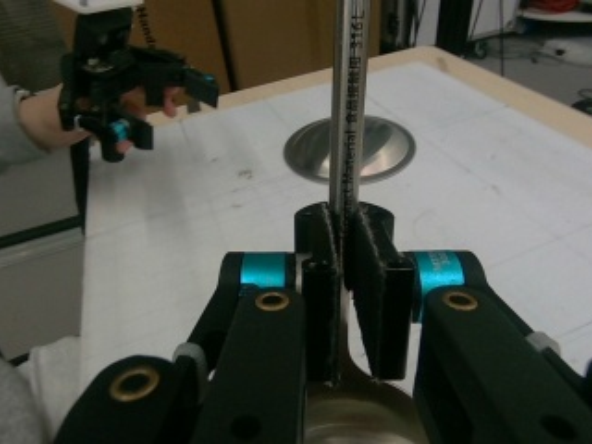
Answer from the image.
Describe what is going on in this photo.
A black gripper with shiny blue bands is in the foreground over a white tabletop with a light wooden edge, and a round metal dish sits further back. At the upper left, a person's hand is at a second black gripper. Cardboard boxes stand behind the table.
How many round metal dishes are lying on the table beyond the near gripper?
There is one round metal dish.
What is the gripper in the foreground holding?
The metal handle of a utensil
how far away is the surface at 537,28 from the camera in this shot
98.8in
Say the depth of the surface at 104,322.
12.0in
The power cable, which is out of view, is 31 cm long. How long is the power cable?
The power cable is 31 cm long.
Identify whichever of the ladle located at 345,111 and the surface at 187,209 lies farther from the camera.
The surface at 187,209
